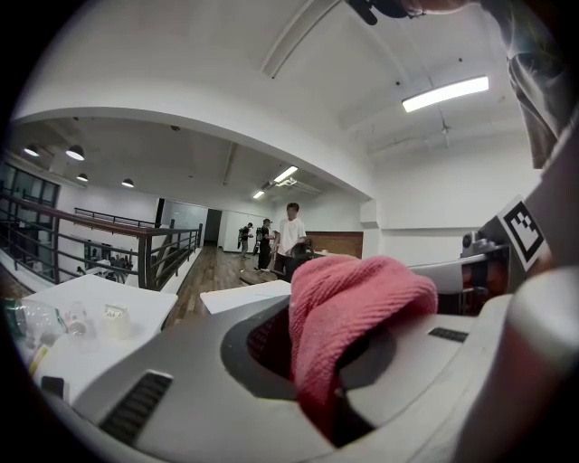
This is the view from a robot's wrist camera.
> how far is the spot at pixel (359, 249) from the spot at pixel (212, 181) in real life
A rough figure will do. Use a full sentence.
The straight-line distance between the spot at pixel (212, 181) and the spot at pixel (359, 249) is 583 cm.
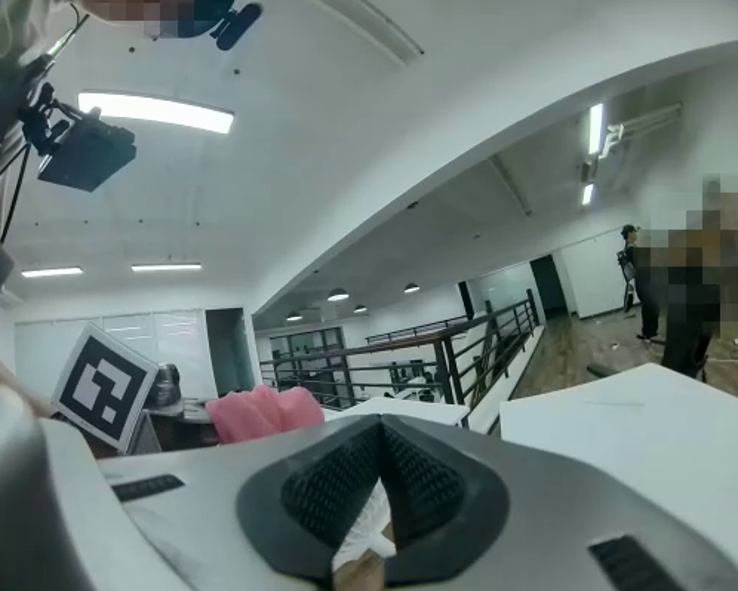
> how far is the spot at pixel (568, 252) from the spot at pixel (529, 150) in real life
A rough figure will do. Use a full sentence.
The straight-line distance between the spot at pixel (529, 150) and the spot at pixel (568, 252) is 279 cm.
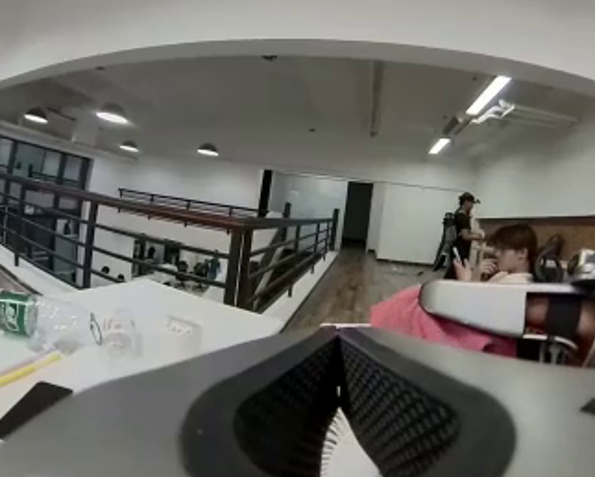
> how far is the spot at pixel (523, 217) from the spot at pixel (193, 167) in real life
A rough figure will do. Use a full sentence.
The straight-line distance between the spot at pixel (193, 167) and the spot at pixel (523, 217) is 654 cm.
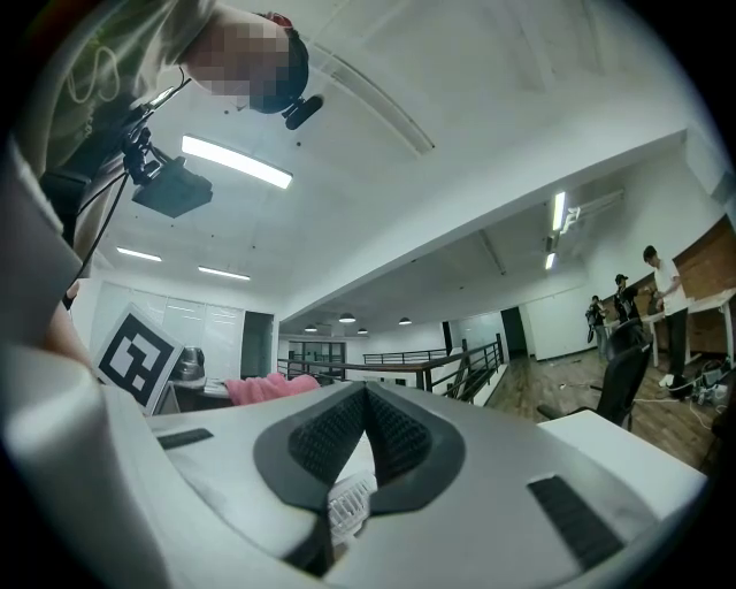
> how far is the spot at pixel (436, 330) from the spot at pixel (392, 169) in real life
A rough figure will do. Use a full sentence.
The straight-line distance between the spot at pixel (392, 169) and the spot at pixel (436, 330) is 520 cm.
